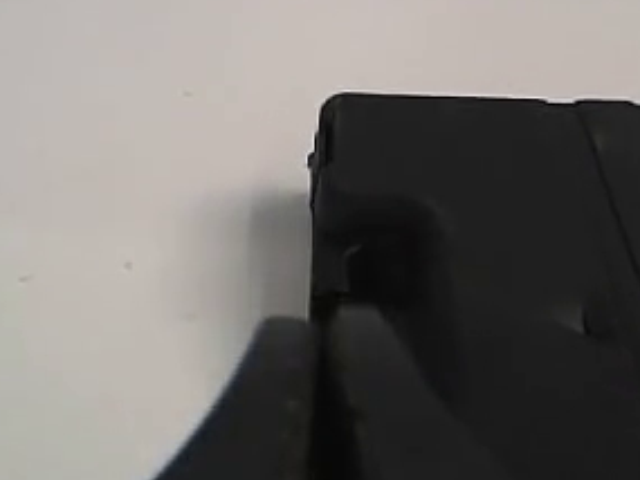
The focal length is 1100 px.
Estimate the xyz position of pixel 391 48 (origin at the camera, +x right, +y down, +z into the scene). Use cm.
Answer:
(4.1, -10.9, 62.3)

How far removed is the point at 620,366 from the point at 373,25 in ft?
1.106

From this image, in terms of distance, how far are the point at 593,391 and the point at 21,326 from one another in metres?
0.226

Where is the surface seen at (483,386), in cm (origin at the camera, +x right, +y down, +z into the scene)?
(5.1, 4.5, 34.8)

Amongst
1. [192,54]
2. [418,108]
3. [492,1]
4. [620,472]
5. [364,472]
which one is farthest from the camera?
[492,1]

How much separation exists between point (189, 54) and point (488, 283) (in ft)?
0.946

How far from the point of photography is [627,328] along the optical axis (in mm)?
371

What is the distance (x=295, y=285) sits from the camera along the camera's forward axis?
467 millimetres

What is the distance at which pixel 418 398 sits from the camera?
0.098 meters

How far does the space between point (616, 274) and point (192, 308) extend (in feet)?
0.557

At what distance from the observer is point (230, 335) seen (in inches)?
17.48

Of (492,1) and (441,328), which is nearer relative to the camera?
(441,328)

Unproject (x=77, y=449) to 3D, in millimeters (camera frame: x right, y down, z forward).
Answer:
(-86, 74, 399)

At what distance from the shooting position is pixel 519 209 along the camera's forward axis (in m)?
0.417

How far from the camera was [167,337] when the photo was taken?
0.442 meters

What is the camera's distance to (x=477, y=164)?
440 millimetres

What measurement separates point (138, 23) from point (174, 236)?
0.656 feet

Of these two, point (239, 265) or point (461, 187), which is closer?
point (461, 187)

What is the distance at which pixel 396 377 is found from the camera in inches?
4.01

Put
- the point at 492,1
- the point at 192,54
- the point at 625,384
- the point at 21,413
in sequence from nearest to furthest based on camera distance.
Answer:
the point at 625,384 → the point at 21,413 → the point at 192,54 → the point at 492,1

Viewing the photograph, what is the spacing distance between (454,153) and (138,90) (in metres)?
0.209

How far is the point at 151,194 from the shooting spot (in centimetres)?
51.5
